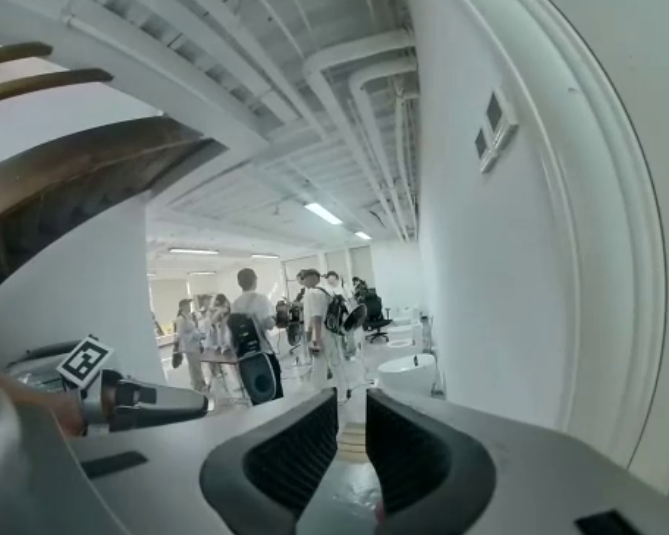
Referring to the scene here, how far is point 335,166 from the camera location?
249.9 centimetres

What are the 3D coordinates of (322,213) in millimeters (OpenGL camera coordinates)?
(-183, 786, -3172)

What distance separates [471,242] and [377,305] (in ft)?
13.912

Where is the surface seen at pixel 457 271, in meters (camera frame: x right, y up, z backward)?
(0.625, -0.017, -1.037)

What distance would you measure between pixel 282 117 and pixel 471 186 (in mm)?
1241

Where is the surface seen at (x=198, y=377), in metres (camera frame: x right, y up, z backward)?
(-2.326, -1.822, -3.198)

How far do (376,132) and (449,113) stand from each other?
0.940 meters

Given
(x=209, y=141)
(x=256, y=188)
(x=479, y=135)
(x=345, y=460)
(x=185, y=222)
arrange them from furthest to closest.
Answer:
1. (x=185, y=222)
2. (x=256, y=188)
3. (x=209, y=141)
4. (x=345, y=460)
5. (x=479, y=135)

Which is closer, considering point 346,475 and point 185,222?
point 346,475

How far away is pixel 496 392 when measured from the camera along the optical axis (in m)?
0.480

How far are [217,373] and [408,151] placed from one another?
4.193 m

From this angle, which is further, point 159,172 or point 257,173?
point 257,173

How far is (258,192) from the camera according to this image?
2772mm

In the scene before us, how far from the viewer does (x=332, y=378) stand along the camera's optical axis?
8.876 feet

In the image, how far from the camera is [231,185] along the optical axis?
8.191 feet

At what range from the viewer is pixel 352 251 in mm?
4856

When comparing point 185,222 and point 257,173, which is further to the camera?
point 185,222

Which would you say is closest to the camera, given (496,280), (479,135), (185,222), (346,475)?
(479,135)

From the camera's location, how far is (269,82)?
39.13 inches

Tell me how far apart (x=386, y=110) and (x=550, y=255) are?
74.30 inches

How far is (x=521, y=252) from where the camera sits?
323mm

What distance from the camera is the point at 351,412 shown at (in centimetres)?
232.0

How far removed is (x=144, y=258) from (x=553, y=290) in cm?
297.3
